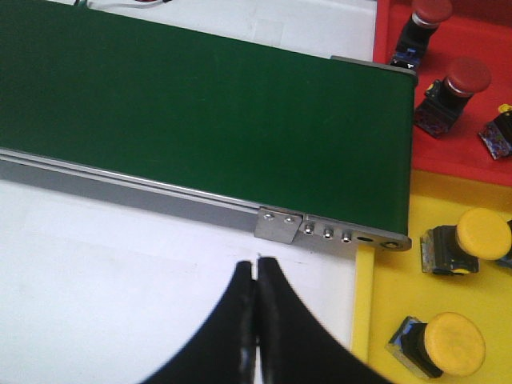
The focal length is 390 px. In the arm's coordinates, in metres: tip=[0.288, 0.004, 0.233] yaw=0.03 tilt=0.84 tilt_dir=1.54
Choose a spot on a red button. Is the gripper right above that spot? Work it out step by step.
Red button: at (426, 12)
Going straight down, the gripper lands at: (247, 343)
Offset right in the picture: about 0.169 m
Offset up in the picture: about 0.286 m
Picture right, in the arm's axes = (cos(yaw), sin(yaw)) = (cos(0.03), sin(0.03)) = (1.000, 0.030)
Picture up, in the arm's axes = (-sin(yaw), cos(yaw)) = (-0.030, 1.000)
Move = offset right * picture right + offset up * picture up = 0.169 * (1.000, 0.030) + 0.286 * (-0.030, 1.000) = (0.160, 0.291) m
Goal = tip + move = (0.288, 0.004) + (0.160, 0.291) = (0.448, 0.295) m
Length of the move = sqrt(0.160^2 + 0.291^2) = 0.332 m
Lined up (within 0.02 m)? 0.332 >= 0.02, so no
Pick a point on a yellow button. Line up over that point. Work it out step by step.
Yellow button: at (454, 340)
Going straight down, the gripper lands at: (247, 343)
Offset right in the picture: about 0.130 m
Offset up in the picture: about 0.000 m
Picture right, in the arm's axes = (cos(yaw), sin(yaw)) = (cos(0.03), sin(0.03)) = (1.000, 0.030)
Picture up, in the arm's axes = (-sin(yaw), cos(yaw)) = (-0.030, 1.000)
Move = offset right * picture right + offset up * picture up = 0.130 * (1.000, 0.030) + 0.000 * (-0.030, 1.000) = (0.130, 0.004) m
Goal = tip + move = (0.288, 0.004) + (0.130, 0.004) = (0.418, 0.008) m
Length of the move = sqrt(0.130^2 + 0.004^2) = 0.130 m
Lined up already (within 0.02 m)? 0.130 >= 0.02, so no
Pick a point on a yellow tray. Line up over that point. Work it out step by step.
Yellow tray: at (406, 291)
Going straight down, the gripper lands at: (247, 343)
Offset right in the picture: about 0.137 m
Offset up in the picture: about 0.047 m
Picture right, in the arm's axes = (cos(yaw), sin(yaw)) = (cos(0.03), sin(0.03)) = (1.000, 0.030)
Picture up, in the arm's axes = (-sin(yaw), cos(yaw)) = (-0.030, 1.000)
Move = offset right * picture right + offset up * picture up = 0.137 * (1.000, 0.030) + 0.047 * (-0.030, 1.000) = (0.136, 0.051) m
Goal = tip + move = (0.288, 0.004) + (0.136, 0.051) = (0.424, 0.055) m
Length of the move = sqrt(0.136^2 + 0.051^2) = 0.145 m
Lined up already (within 0.02 m)? 0.145 >= 0.02, so no
